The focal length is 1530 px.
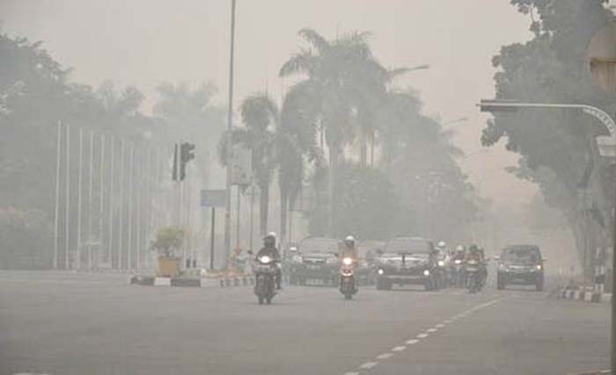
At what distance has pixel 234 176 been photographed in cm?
6544

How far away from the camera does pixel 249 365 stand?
17250 millimetres

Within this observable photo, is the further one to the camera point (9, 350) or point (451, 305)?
point (451, 305)

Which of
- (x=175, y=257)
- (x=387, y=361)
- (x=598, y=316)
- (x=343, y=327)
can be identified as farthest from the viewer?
(x=175, y=257)

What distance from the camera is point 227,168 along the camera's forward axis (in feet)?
207

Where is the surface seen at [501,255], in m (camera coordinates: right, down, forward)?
(8.19, 2.87, 64.81)

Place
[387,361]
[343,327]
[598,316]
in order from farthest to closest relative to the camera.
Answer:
[598,316], [343,327], [387,361]

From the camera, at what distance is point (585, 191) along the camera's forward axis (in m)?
56.1

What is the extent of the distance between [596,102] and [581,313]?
18.3 m

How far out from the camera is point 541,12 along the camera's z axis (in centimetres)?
5738

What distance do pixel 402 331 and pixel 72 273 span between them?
158 feet

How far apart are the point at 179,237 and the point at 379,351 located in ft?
117

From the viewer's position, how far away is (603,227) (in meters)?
51.3

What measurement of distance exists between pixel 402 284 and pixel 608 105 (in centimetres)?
1029

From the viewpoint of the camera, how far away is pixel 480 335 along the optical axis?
80.2 feet

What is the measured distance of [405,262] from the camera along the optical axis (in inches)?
2175

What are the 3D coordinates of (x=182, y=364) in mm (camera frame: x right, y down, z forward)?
(-1420, 2004, 17312)

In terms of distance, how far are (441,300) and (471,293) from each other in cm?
1073

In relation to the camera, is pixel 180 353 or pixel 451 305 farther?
pixel 451 305

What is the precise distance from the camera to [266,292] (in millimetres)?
36344

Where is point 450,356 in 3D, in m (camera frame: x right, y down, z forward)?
(1.82, 2.16, 19.55)

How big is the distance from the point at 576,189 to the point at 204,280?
20513 mm

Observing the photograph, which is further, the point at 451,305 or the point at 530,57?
the point at 530,57
